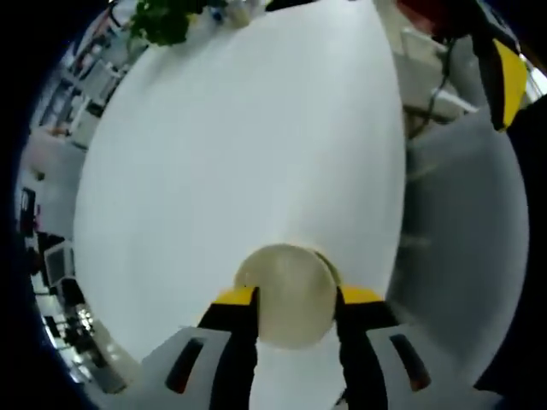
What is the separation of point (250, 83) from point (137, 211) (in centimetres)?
34.4

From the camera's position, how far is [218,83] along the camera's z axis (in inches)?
11.23

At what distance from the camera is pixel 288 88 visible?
261 millimetres

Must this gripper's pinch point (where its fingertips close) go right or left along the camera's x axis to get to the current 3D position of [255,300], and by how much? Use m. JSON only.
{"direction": "left", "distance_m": 0.019}

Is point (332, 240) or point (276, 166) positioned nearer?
point (332, 240)

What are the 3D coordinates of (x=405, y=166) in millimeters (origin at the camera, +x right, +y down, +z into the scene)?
(168, -64, 226)

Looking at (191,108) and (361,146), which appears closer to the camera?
(361,146)

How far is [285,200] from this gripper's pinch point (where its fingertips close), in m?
0.132

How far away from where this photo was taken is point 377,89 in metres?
0.242

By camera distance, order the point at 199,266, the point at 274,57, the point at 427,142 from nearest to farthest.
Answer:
1. the point at 427,142
2. the point at 199,266
3. the point at 274,57

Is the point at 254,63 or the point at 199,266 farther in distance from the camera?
the point at 254,63

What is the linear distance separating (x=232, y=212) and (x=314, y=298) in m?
0.184

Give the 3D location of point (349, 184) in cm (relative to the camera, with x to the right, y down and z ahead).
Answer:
(7.7, -3.3, 23.1)

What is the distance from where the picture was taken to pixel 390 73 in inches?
9.56

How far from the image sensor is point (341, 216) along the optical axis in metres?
0.228

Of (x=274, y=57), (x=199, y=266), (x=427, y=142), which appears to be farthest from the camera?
(x=274, y=57)

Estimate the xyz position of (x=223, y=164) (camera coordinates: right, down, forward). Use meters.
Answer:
(-0.104, -0.070, 0.258)

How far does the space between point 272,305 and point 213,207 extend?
194mm

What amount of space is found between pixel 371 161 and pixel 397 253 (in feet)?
0.448

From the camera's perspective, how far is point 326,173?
237mm

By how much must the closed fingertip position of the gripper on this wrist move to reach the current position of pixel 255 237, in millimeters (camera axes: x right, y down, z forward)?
(-47, -14, 115)

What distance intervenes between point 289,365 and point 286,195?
266 mm

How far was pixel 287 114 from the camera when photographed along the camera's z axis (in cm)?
25.5

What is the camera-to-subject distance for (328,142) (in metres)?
0.241

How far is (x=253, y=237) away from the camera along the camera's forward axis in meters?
0.240

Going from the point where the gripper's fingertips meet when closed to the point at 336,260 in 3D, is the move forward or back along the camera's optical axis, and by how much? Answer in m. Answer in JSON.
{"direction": "forward", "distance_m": 0.098}

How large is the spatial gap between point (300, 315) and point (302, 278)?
2.6cm
